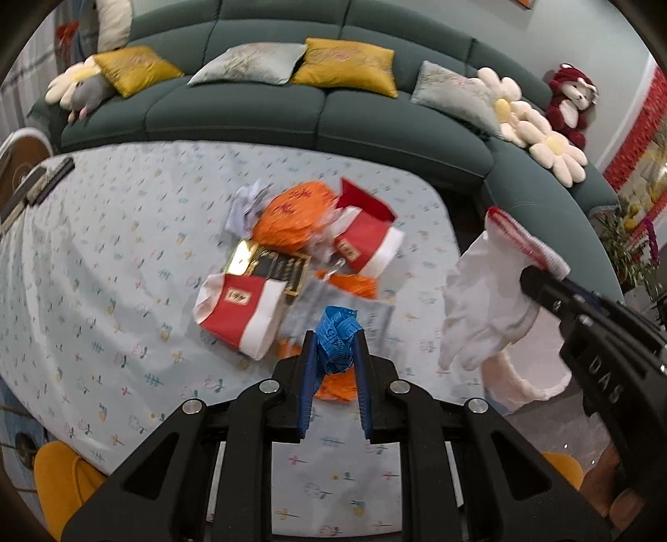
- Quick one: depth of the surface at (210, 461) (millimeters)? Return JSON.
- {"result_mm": 52}
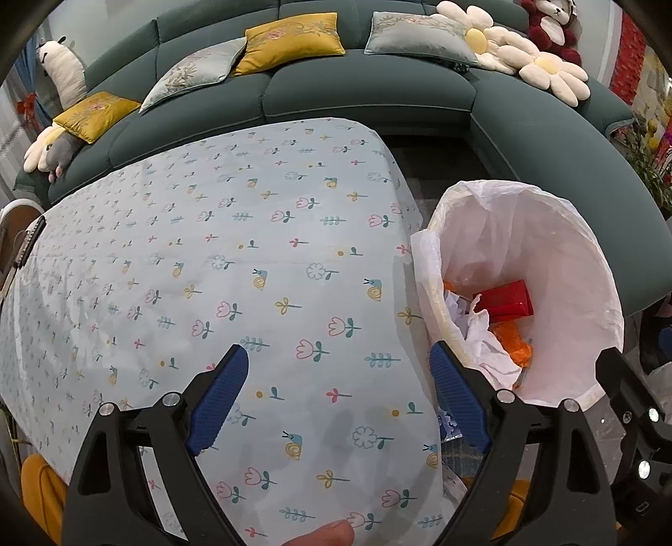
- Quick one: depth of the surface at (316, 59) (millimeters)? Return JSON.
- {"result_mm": 682}
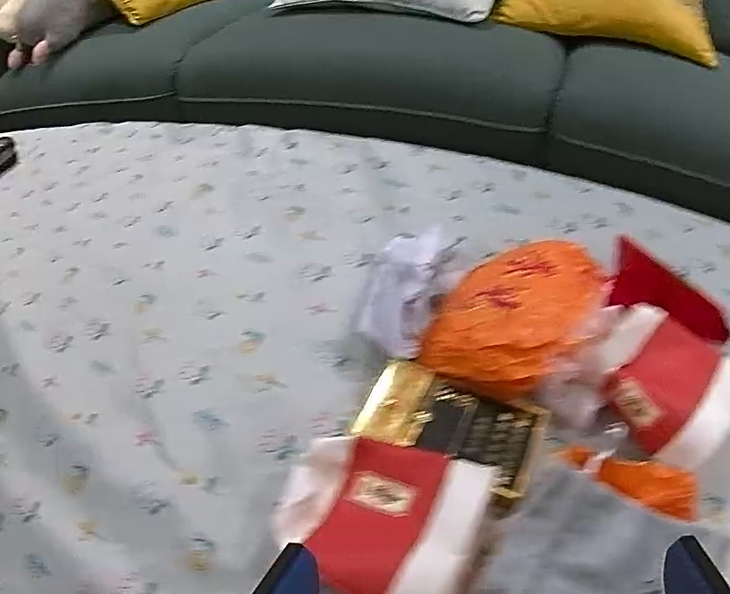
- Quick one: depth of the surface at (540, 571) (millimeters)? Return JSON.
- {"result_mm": 180}
